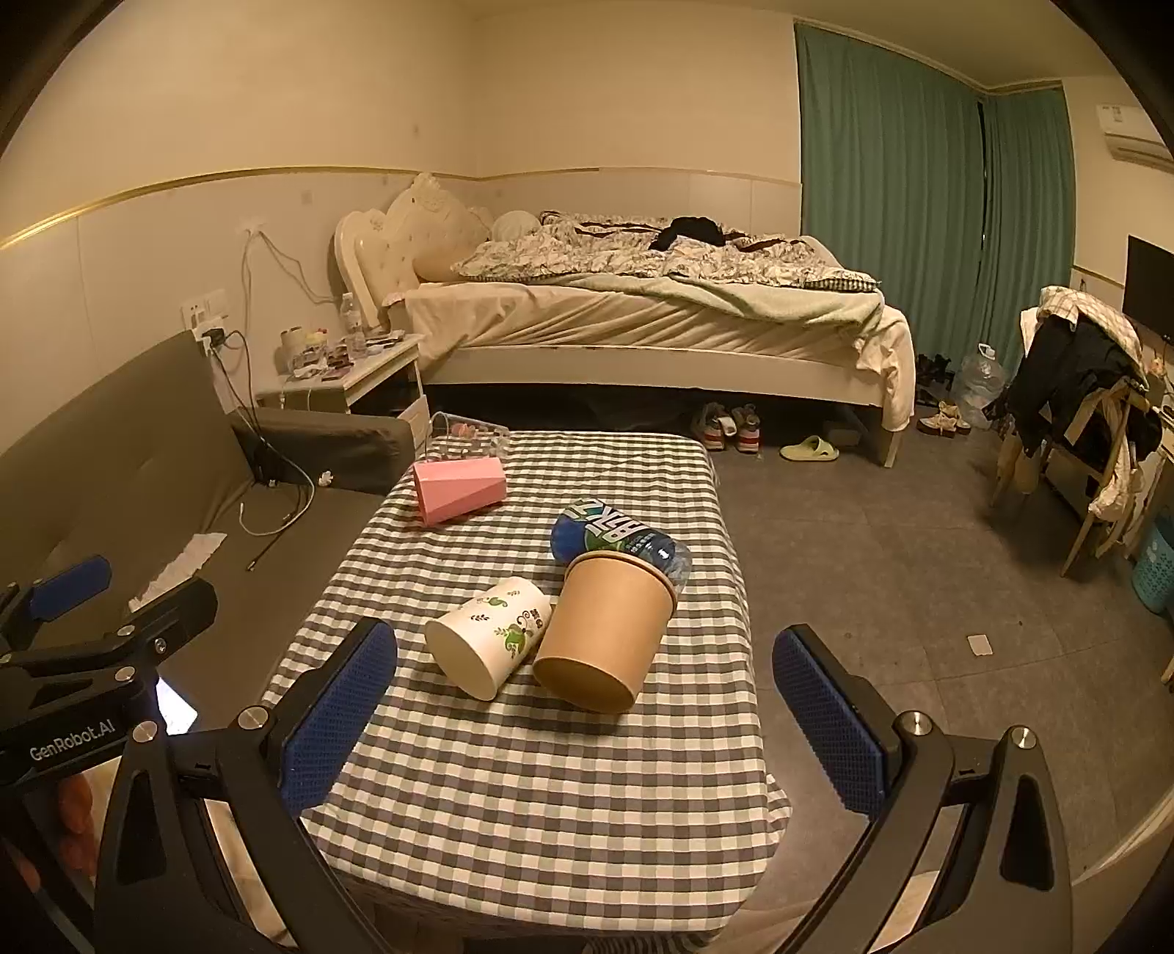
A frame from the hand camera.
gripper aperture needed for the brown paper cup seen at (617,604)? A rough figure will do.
3 inches
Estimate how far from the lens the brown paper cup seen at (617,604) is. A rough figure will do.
11 inches
